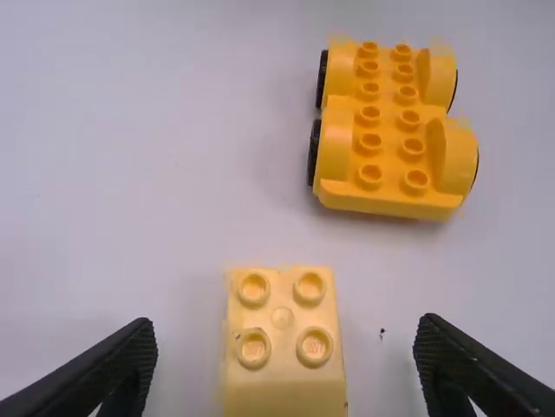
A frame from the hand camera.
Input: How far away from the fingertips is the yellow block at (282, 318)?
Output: Approx. 0.6 cm.
